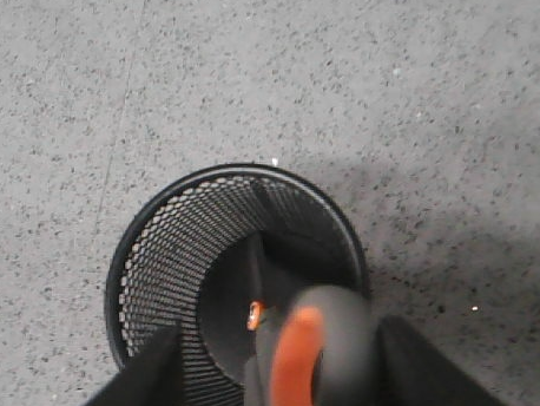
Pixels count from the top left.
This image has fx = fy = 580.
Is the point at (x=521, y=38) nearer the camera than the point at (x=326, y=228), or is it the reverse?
The point at (x=326, y=228).
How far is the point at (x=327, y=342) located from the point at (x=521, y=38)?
Around 24.8 centimetres.
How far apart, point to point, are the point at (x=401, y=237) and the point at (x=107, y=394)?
Around 21.2 centimetres.
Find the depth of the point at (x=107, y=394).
Around 8.7 centimetres.
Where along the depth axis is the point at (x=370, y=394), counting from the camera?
Around 10.3 centimetres.
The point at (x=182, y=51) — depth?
Around 32.7 centimetres.
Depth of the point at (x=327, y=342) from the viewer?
Around 10.8 centimetres.
